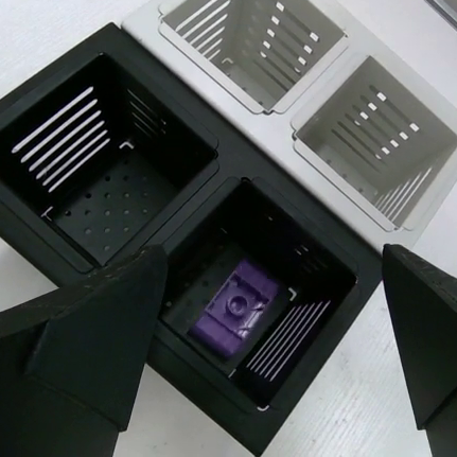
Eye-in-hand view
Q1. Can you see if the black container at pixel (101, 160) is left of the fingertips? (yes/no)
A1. yes

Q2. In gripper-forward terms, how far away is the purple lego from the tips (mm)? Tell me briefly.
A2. The purple lego: 42 mm.

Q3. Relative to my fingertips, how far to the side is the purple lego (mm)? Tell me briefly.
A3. 25 mm left, roughly.

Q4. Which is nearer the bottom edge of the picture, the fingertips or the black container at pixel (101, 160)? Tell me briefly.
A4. The fingertips are closer to the bottom edge than the black container at pixel (101, 160).

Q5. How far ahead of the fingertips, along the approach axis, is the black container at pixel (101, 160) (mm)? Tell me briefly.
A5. About 124 mm along the axis.

